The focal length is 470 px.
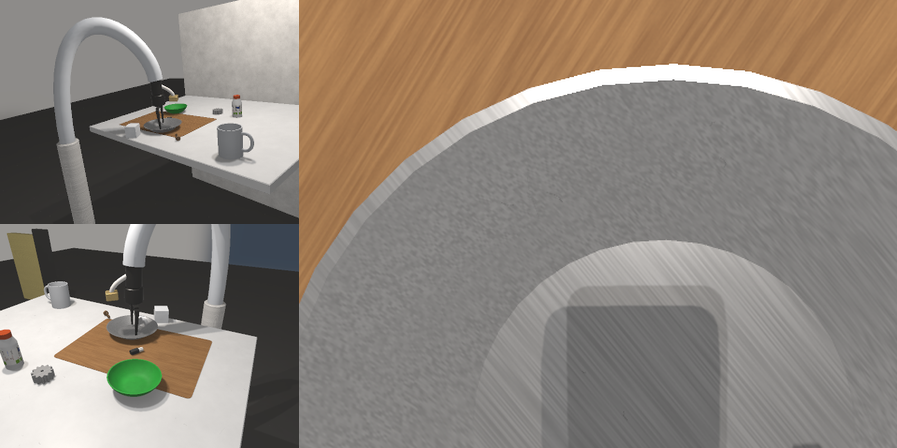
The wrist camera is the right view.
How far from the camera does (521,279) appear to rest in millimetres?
117

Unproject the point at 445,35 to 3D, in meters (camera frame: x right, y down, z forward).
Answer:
(-0.038, -0.048, 0.121)

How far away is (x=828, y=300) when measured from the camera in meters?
0.109

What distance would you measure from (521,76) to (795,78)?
0.069 m

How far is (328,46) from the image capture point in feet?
0.408

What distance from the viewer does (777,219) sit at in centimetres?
10.6

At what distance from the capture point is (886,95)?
111 mm

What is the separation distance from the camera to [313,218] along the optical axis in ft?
0.418

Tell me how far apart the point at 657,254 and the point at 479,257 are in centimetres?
4.2

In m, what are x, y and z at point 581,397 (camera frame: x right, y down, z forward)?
(-0.004, 0.044, 0.119)

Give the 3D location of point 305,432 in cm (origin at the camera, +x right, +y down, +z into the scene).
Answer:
(-6.3, 4.5, 10.7)

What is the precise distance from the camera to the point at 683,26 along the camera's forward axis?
0.115m

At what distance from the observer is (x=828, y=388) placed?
112 millimetres

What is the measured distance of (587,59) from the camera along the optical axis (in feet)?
0.386
